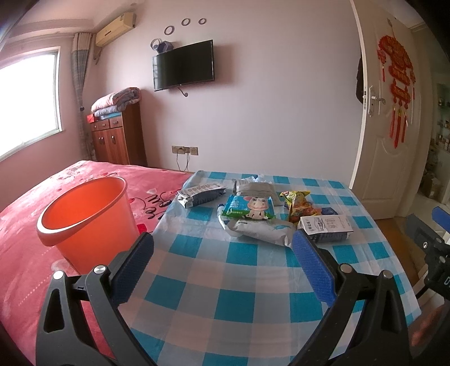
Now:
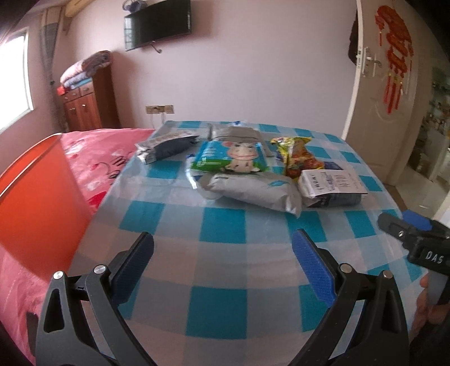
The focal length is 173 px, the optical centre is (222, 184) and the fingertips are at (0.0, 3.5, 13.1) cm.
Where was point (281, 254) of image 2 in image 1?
[279, 273]
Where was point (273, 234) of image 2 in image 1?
[275, 260]
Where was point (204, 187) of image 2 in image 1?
[230, 229]
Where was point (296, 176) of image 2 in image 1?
[296, 221]
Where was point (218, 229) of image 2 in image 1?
[238, 256]
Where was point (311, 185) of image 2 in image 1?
[305, 227]
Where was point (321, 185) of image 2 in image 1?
[313, 227]
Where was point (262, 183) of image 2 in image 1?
[269, 226]
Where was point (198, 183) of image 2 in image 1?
[226, 226]
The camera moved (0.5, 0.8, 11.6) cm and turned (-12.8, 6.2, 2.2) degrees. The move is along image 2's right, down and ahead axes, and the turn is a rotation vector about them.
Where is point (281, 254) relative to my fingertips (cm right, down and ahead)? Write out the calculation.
Match in image 1: (279, 273)
Lens distortion: too large to triangulate
Depth ≈ 18.2 cm
Right of the camera ≈ 6.9 cm
Down from the camera ≈ 8.3 cm
Offset = (right, down, depth) − fingertips = (6.9, 8.3, 18.2) − (0.0, 3.5, 13.1) = (6.9, 4.8, 5.1) cm
Would the fingertips close on that exact spot? no
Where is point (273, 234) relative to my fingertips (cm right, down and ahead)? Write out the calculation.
Match in image 1: (275, 260)
Lens distortion: too large to triangulate
Depth ≈ 20.3 cm
Right of the camera ≈ 6.4 cm
Down from the camera ≈ 6.4 cm
Offset = (right, down, depth) − fingertips = (6.4, 6.4, 20.3) − (0.0, 3.5, 13.1) = (6.4, 2.9, 7.2) cm
Would the fingertips close on that exact spot? no
